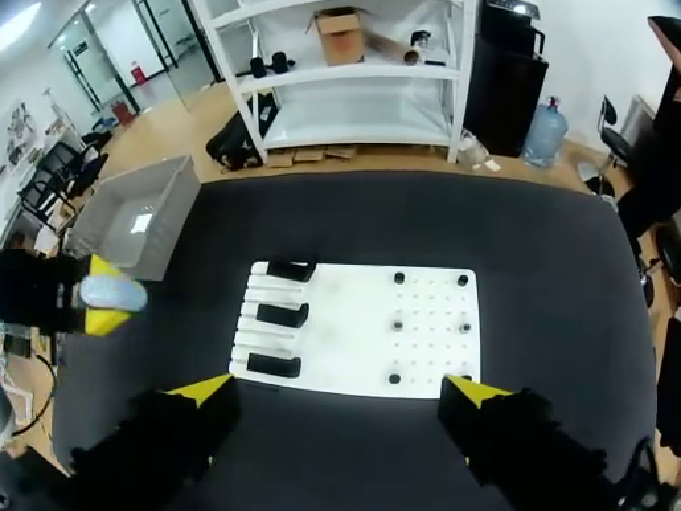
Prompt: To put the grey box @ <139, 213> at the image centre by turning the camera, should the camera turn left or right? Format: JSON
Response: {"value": "left"}

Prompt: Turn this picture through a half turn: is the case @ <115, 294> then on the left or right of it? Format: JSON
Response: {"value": "right"}

